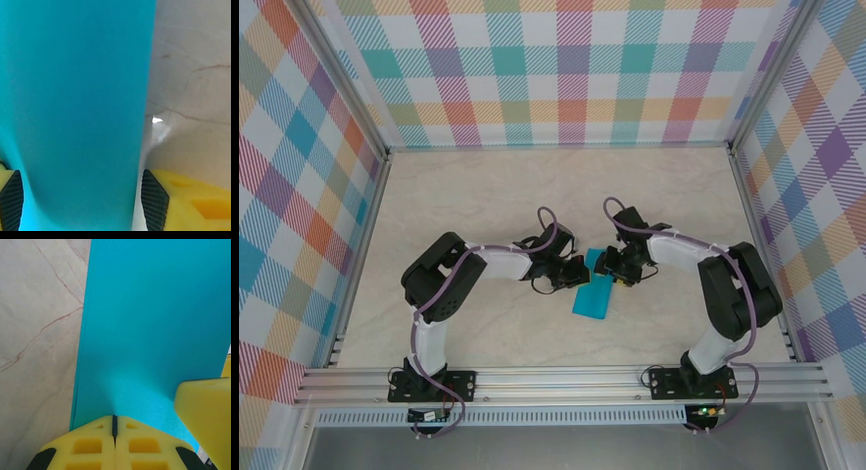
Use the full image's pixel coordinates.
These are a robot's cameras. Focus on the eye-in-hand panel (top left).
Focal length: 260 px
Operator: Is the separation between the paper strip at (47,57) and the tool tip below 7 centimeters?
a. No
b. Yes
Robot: b
